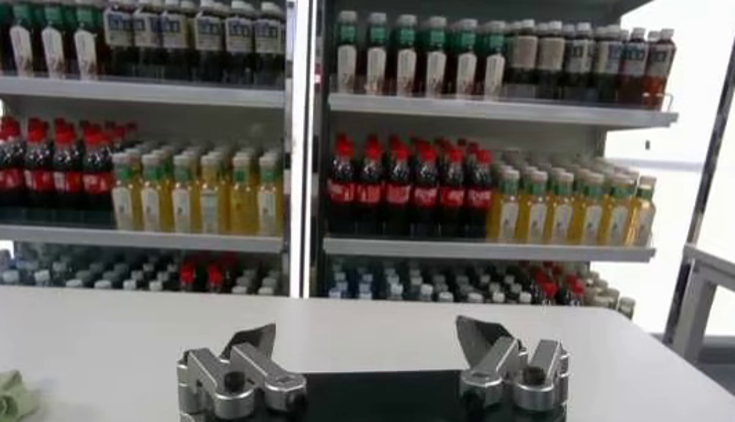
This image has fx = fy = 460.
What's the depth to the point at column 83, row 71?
111.2 centimetres.
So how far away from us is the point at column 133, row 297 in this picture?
60.9 centimetres.
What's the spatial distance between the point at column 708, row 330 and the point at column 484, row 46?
188.0 centimetres.
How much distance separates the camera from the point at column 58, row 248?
134.5 centimetres.
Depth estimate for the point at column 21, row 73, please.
110.5 centimetres.
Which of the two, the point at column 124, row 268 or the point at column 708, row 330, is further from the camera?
The point at column 708, row 330.
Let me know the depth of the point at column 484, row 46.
117.0 centimetres.
